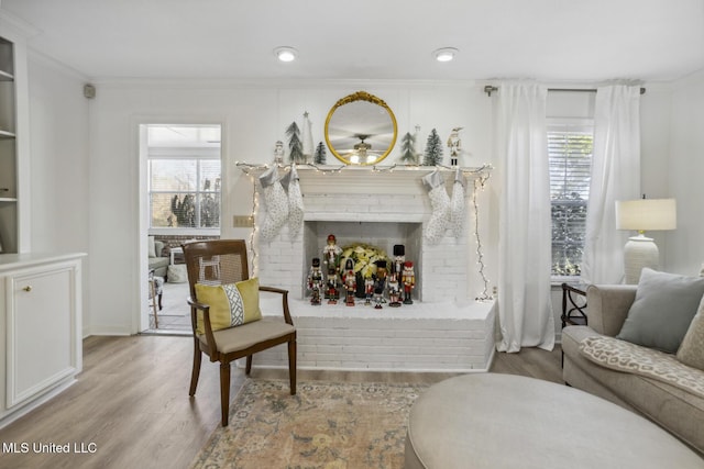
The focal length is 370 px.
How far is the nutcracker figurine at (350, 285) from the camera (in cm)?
309.4
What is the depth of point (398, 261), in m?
3.113
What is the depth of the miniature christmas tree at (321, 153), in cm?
325.2
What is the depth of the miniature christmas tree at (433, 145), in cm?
322.5
